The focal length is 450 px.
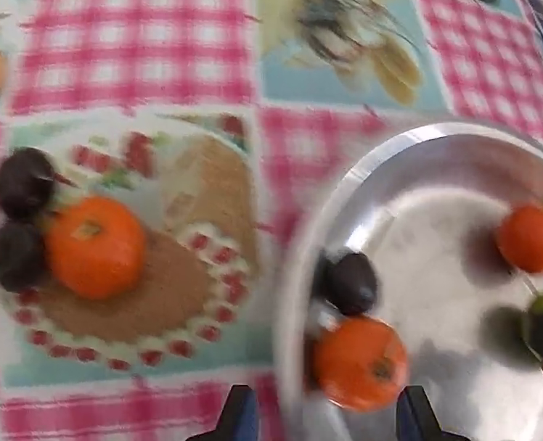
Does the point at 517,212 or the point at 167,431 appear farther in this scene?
the point at 517,212

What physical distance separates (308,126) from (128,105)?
0.089 m

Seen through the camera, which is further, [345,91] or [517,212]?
[345,91]

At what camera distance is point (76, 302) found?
16.7 cm

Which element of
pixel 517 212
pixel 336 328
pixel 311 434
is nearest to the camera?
pixel 311 434

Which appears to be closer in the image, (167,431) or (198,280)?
(167,431)

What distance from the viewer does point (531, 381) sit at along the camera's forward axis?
0.670 ft

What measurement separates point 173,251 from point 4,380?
0.091 metres

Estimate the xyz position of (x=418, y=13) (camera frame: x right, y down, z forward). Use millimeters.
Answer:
(97, -149, 278)

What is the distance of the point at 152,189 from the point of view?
191 millimetres

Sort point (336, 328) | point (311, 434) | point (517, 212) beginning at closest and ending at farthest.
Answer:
point (311, 434)
point (336, 328)
point (517, 212)

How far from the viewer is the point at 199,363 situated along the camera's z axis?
0.170m

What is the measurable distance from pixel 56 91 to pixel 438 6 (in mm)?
260

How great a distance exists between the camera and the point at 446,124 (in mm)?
201

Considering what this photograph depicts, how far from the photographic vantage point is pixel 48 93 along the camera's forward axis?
193mm

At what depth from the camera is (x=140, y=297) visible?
174 mm

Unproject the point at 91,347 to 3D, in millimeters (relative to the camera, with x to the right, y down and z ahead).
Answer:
(-73, 48, 162)

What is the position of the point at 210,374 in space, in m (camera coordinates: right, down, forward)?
(-0.025, 0.061, 0.170)

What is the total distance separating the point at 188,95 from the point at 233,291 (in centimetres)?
9.8

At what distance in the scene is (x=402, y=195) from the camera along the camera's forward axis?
21.6 centimetres

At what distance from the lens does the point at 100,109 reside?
0.647 feet

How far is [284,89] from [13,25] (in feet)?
0.520

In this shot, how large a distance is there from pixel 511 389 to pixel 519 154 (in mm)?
130
